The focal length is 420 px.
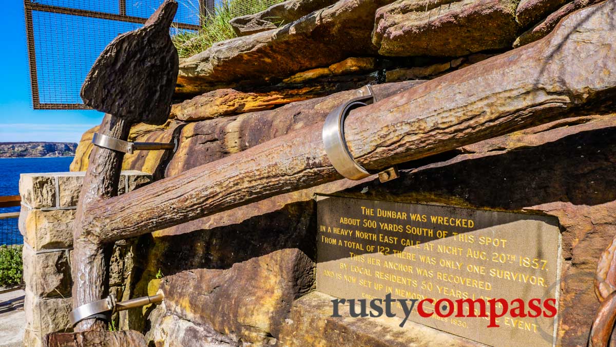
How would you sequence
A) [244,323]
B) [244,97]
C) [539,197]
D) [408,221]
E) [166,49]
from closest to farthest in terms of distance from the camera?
[539,197], [408,221], [244,323], [166,49], [244,97]

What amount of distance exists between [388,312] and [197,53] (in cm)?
342

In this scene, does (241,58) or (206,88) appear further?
(206,88)

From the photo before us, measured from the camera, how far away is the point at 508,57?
148cm

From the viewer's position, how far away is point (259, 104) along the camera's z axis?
384 centimetres

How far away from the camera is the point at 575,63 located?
1.33 metres

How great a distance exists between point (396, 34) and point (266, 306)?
1859 mm

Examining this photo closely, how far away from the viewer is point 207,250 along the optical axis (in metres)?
3.21

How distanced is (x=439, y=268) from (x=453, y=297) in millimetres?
157

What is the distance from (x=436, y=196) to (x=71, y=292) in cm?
308

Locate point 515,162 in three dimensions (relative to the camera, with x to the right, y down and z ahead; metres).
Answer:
(0.96, -0.05, 1.94)

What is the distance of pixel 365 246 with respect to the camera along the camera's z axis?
8.13ft

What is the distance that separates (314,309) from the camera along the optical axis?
2531mm

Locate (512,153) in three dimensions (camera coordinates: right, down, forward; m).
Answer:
(0.96, -0.09, 1.97)

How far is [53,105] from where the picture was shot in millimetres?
4863

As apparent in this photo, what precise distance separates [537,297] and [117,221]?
257 cm

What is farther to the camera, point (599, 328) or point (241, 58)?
point (241, 58)

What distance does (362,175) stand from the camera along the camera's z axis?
1.88 m

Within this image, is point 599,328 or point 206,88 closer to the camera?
point 599,328

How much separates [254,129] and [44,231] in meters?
1.84

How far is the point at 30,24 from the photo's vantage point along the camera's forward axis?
4598 mm

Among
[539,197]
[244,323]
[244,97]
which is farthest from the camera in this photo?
[244,97]

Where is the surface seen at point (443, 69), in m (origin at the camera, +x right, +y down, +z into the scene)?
(0.89, -0.69, 2.77)
